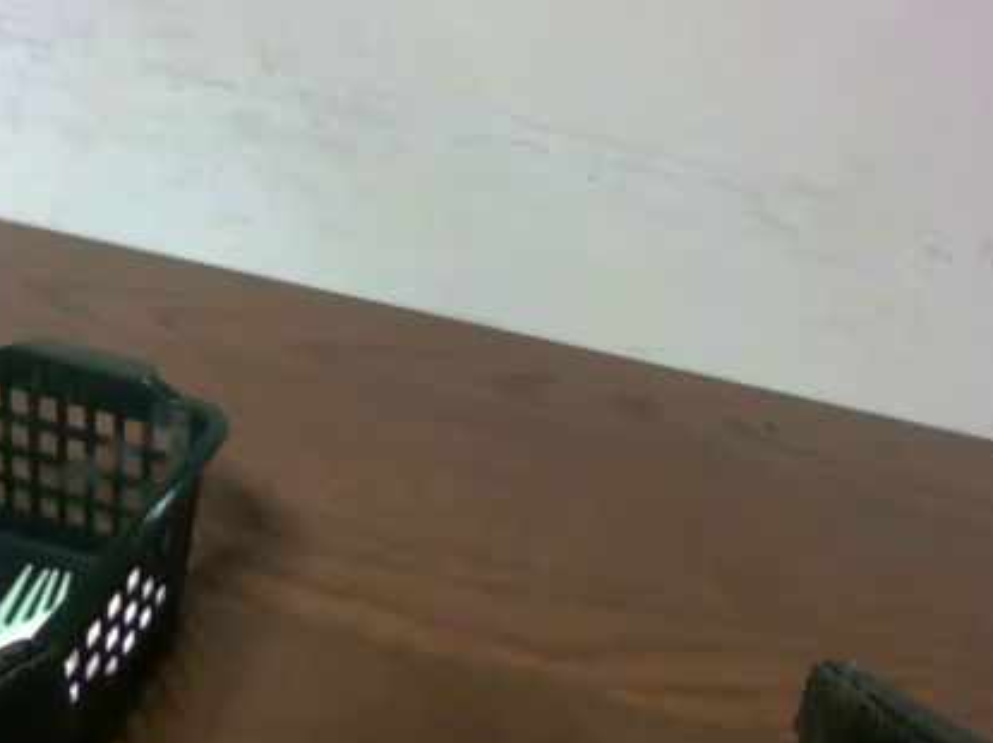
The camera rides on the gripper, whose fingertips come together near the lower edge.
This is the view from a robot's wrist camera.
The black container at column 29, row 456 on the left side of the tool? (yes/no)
yes
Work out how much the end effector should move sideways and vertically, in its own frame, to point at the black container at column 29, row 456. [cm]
left 16.2, down 6.9
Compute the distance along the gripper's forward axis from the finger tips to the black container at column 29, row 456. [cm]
20.7
